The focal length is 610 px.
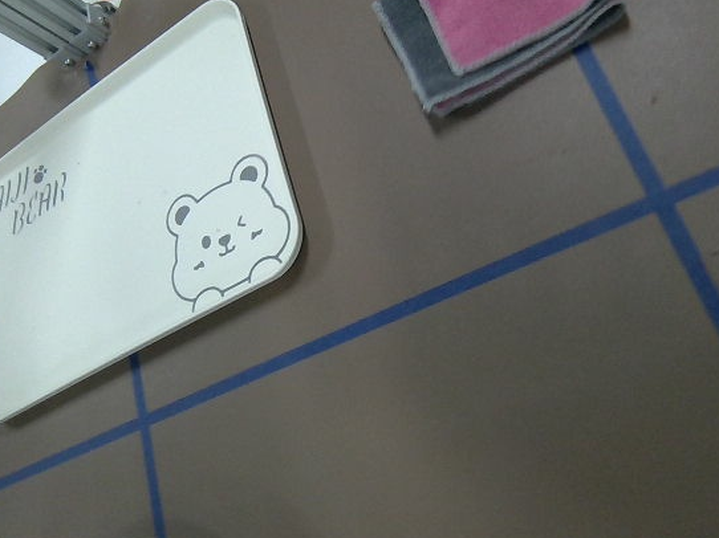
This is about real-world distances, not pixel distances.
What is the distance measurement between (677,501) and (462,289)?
0.153m

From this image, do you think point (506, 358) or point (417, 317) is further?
point (417, 317)

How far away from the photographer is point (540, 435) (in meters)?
0.318

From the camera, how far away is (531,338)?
13.11 inches

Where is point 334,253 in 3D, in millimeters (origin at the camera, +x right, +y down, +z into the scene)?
(-17, -10, 421)

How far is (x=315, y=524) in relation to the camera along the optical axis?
0.382 m

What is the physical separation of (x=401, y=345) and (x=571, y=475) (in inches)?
4.80

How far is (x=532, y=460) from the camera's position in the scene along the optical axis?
31.8 cm

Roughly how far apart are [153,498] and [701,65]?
0.463 metres

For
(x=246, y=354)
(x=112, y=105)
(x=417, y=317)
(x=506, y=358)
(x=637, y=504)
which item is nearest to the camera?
(x=637, y=504)

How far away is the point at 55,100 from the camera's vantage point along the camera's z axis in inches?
25.78

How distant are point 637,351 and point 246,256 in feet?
0.920

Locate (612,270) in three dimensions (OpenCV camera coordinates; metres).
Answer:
(0.132, 0.001, 0.318)

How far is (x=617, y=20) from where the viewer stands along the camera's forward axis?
0.347 m

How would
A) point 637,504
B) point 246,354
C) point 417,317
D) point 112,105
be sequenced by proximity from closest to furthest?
point 637,504 → point 417,317 → point 246,354 → point 112,105

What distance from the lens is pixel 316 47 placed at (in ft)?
1.563

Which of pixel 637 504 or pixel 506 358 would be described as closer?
pixel 637 504

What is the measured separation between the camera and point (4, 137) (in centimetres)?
70.7

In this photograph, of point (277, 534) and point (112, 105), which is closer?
point (277, 534)

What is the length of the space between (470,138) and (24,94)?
22.14 inches

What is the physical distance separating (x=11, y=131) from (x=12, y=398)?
12.14 inches

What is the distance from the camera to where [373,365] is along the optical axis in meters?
0.385

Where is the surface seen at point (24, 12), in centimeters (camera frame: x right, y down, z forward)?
(-29.8, -22.9, 55.0)
